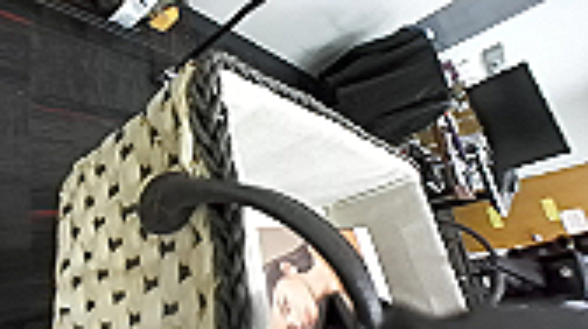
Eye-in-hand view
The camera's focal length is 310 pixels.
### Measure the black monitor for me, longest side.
Probably 54cm.

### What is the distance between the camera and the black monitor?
177cm, roughly.

